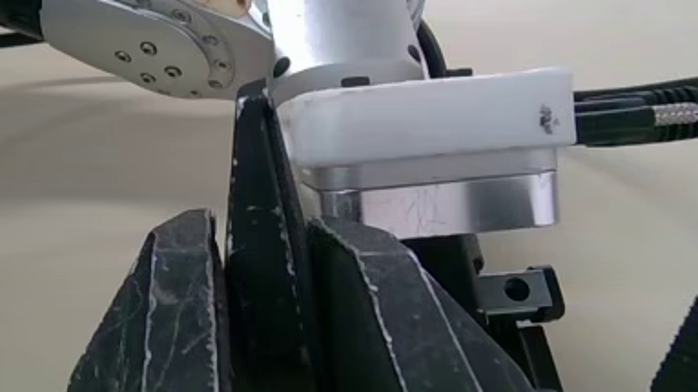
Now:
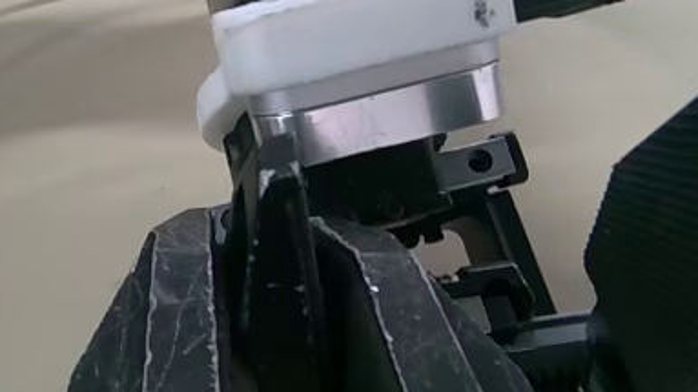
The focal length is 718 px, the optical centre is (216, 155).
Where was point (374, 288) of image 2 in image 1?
on the gripper
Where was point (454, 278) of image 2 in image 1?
out of view
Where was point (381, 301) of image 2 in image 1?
on the gripper
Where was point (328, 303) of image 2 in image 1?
on the gripper
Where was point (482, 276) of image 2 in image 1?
out of view
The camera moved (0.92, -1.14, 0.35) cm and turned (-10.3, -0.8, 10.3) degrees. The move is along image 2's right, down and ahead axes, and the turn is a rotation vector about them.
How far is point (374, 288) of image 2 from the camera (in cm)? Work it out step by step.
In image 1: it moves with the camera, so can't triangulate
Depth ≈ 7.4 cm
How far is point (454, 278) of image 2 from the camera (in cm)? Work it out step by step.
In image 1: out of view, so can't triangulate
Depth ≈ 13.7 cm
